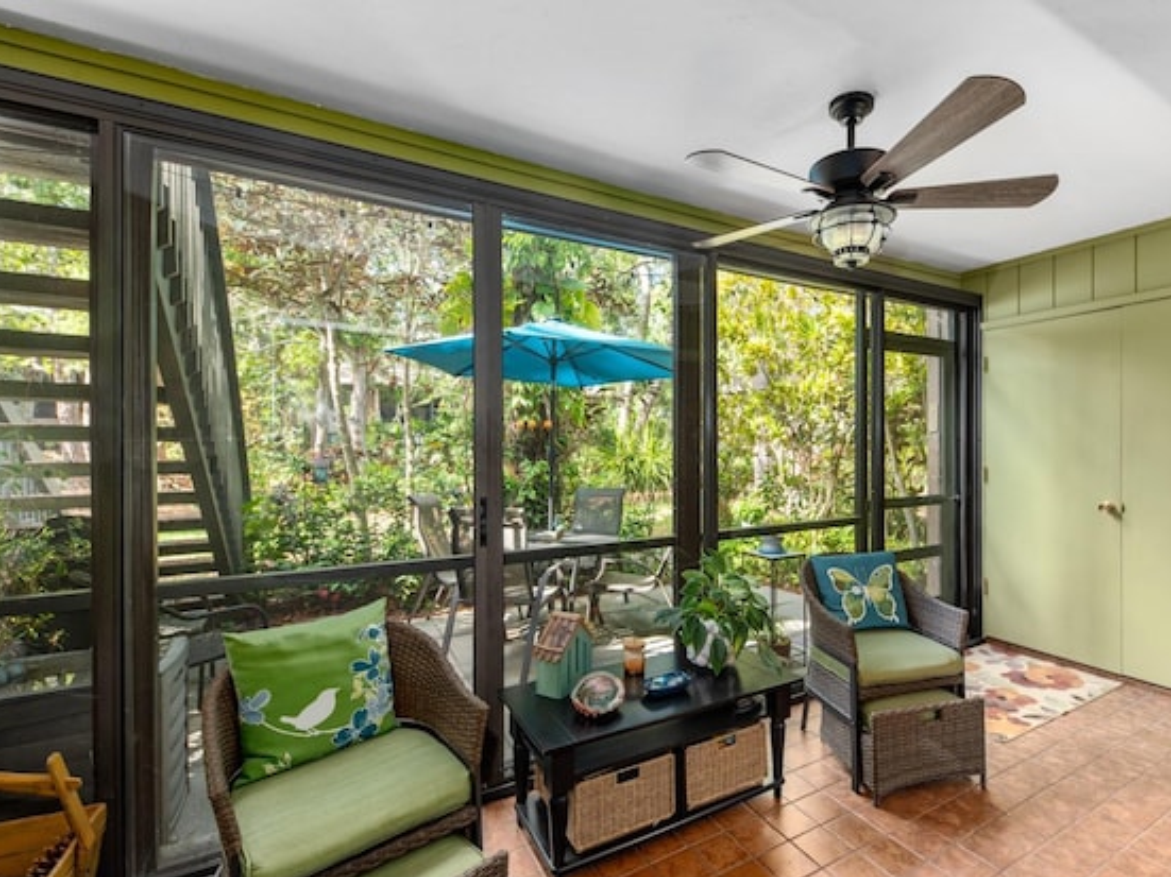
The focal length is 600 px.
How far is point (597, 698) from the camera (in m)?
2.10
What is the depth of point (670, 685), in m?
2.25
